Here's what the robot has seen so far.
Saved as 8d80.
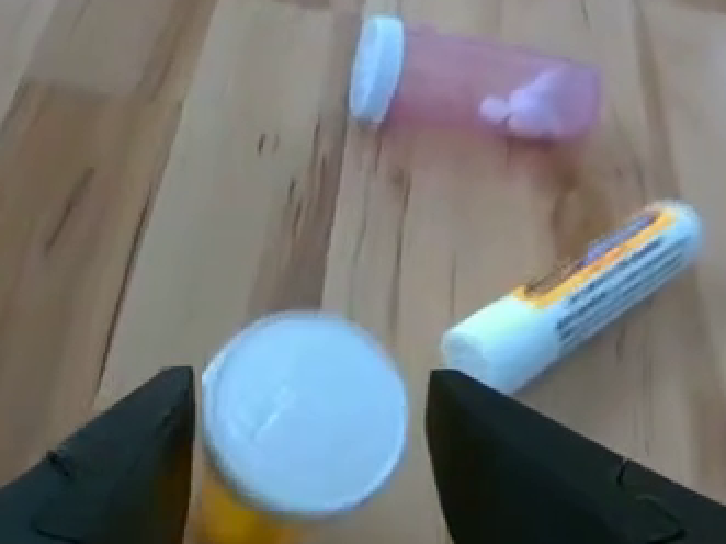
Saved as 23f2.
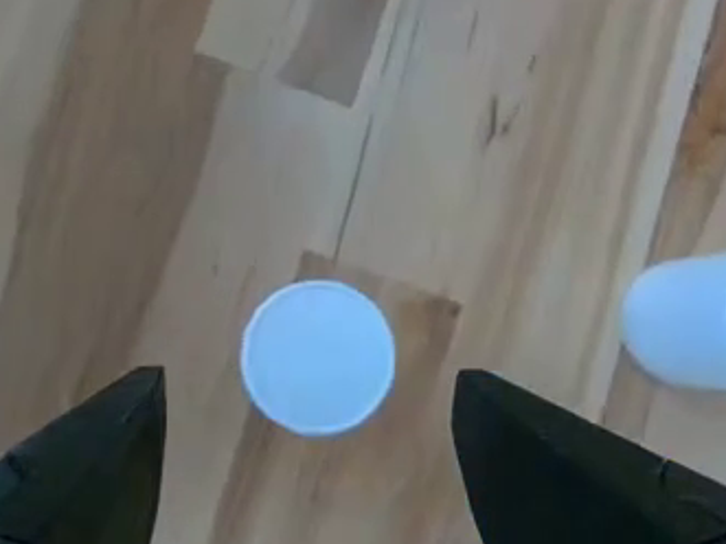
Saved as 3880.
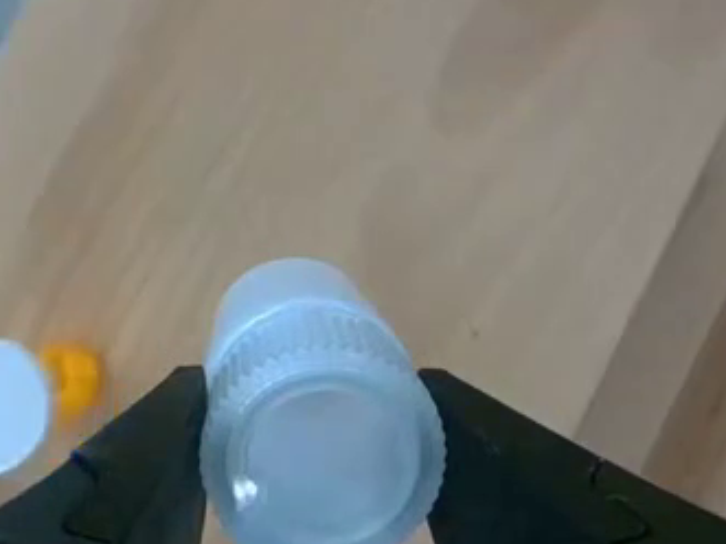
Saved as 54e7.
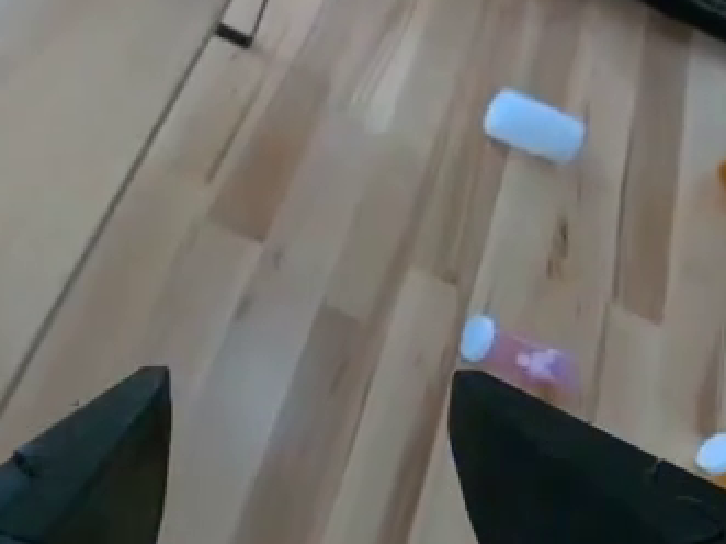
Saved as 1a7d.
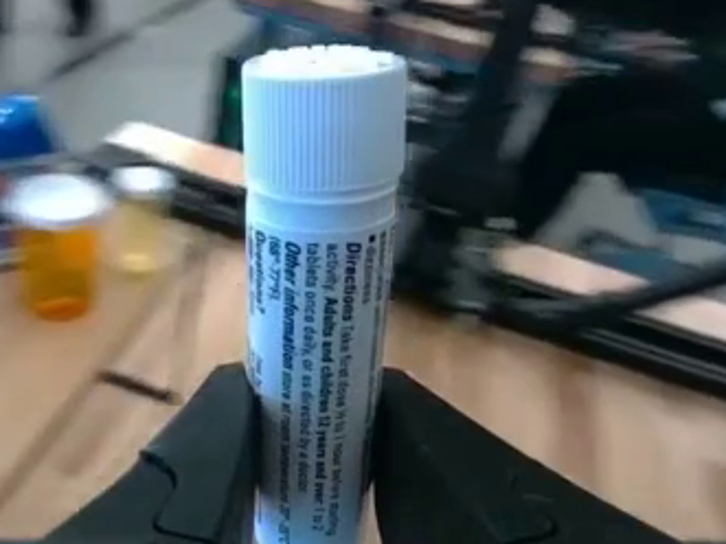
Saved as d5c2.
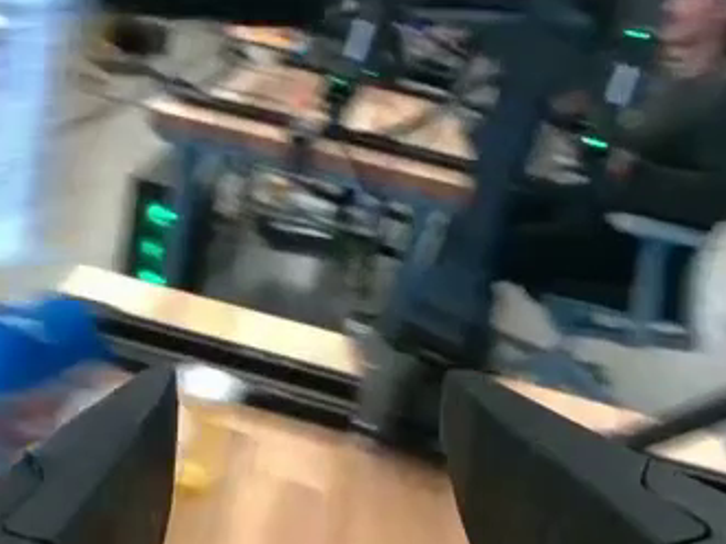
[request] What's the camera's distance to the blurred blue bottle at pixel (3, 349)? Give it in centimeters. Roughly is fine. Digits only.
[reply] 27
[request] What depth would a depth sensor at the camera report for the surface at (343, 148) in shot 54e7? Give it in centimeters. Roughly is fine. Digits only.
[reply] 47
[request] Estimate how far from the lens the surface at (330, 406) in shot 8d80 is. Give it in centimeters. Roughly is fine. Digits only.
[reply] 9
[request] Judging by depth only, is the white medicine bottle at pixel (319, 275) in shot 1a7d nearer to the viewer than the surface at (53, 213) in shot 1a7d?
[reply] Yes
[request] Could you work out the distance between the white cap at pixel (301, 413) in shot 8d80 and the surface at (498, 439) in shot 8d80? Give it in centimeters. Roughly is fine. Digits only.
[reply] 2
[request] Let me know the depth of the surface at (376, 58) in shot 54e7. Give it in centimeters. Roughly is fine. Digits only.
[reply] 52
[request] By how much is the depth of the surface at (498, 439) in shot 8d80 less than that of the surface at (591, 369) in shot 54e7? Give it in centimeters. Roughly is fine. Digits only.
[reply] 38
